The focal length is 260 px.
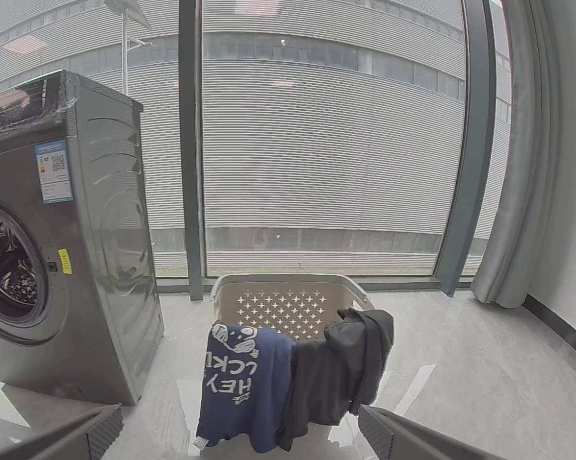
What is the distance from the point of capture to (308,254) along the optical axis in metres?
1.385

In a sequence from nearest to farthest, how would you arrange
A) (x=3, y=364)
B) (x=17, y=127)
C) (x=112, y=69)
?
1. (x=17, y=127)
2. (x=3, y=364)
3. (x=112, y=69)

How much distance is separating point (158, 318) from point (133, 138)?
62.3cm

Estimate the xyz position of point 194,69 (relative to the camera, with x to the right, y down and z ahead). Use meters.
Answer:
(-0.330, -0.641, 0.888)

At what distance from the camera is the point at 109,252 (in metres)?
0.478

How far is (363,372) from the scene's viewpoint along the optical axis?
0.482 m

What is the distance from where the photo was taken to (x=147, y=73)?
3.105 feet

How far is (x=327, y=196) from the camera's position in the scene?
1.318 meters

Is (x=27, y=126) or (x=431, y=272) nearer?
(x=27, y=126)

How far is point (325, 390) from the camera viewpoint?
48.1cm

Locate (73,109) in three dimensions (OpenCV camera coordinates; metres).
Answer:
(-0.357, -0.235, 0.339)

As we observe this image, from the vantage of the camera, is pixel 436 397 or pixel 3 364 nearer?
pixel 3 364

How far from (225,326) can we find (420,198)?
137.5 centimetres

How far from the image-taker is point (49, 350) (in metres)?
0.418

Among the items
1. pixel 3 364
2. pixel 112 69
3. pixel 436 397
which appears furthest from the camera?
pixel 112 69

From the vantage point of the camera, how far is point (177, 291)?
1.193 m

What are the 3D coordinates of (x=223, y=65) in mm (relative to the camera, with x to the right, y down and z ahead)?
(-252, -749, 1048)

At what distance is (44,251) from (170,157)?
0.794 metres

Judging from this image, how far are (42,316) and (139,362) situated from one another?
1.006 feet

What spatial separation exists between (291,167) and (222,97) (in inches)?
17.66

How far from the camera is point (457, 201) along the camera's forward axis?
4.762ft

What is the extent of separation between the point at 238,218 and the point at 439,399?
44.47 inches

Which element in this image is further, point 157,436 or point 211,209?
point 211,209
